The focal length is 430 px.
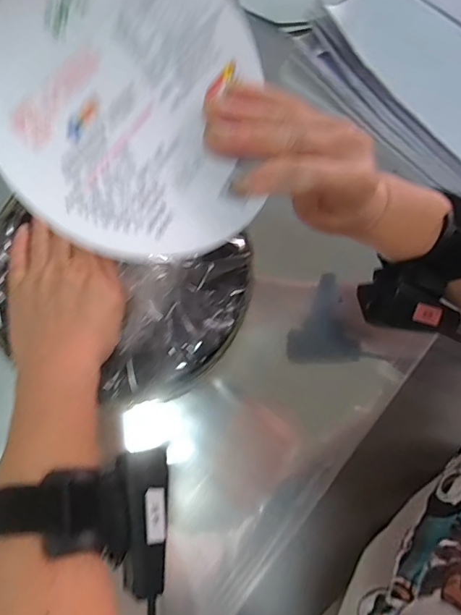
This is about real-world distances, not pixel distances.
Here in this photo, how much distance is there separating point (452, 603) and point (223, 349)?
161 millimetres

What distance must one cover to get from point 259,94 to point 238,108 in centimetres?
1.8

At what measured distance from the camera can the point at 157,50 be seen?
20.1 cm

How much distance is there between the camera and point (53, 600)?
18.7 cm

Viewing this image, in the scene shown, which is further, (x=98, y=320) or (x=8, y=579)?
(x=98, y=320)

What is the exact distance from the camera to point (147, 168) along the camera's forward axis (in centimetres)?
19.9

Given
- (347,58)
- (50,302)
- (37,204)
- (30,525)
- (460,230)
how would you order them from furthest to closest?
1. (347,58)
2. (460,230)
3. (50,302)
4. (30,525)
5. (37,204)

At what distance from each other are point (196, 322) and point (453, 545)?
17.5 centimetres

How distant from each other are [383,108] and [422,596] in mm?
415

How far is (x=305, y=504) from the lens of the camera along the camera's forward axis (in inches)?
16.50

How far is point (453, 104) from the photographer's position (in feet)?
1.77

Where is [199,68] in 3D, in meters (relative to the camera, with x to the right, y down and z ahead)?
(-0.018, -0.133, 0.219)

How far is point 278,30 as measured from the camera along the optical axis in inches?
19.67

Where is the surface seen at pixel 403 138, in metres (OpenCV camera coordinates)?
(0.177, -0.182, 0.460)

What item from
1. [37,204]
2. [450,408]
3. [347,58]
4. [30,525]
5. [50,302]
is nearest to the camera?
[37,204]

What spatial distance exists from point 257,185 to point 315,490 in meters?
0.31

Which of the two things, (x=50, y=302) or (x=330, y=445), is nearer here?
(x=50, y=302)

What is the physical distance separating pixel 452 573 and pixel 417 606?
22 millimetres

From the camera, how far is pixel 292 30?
0.49 m

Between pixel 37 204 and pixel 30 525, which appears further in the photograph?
pixel 30 525

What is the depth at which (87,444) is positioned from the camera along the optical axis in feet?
0.76

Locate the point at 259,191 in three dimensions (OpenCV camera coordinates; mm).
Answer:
(13, -61, 216)

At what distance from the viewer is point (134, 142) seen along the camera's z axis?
0.20 metres
